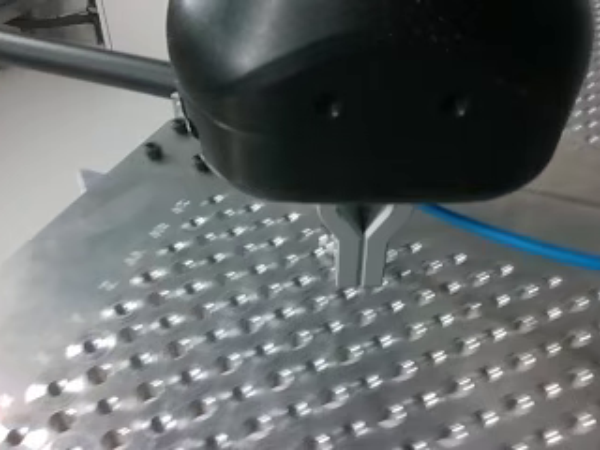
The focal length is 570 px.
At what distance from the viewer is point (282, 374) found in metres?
0.21

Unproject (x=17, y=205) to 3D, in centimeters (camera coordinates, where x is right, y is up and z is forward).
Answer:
(-69.7, 4.8, 143.4)

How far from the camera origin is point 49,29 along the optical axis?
2097mm

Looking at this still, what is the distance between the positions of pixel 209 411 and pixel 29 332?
0.08m

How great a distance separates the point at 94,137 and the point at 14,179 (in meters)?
0.25

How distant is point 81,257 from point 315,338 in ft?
0.37

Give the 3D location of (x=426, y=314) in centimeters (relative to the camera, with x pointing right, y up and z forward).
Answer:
(5.2, -3.6, 23.1)

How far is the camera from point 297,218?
0.920 feet

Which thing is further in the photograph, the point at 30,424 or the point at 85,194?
the point at 85,194

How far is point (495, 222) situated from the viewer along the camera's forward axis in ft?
0.92

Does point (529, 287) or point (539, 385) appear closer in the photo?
point (539, 385)

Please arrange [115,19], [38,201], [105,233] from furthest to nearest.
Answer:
1. [115,19]
2. [38,201]
3. [105,233]

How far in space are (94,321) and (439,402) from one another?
136 mm

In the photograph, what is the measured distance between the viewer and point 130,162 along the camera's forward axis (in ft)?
1.04

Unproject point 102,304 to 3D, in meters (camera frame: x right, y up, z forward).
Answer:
(-0.081, -0.033, 0.235)

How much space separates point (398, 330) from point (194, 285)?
8.8 centimetres

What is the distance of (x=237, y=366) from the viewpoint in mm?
210

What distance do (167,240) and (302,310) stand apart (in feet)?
0.25

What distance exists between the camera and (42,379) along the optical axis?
20.6cm

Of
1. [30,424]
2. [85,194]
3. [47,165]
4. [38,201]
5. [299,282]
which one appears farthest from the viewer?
[47,165]

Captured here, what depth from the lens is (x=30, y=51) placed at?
50.2 cm

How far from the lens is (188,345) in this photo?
0.715 feet

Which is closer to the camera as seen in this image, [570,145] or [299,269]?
[299,269]
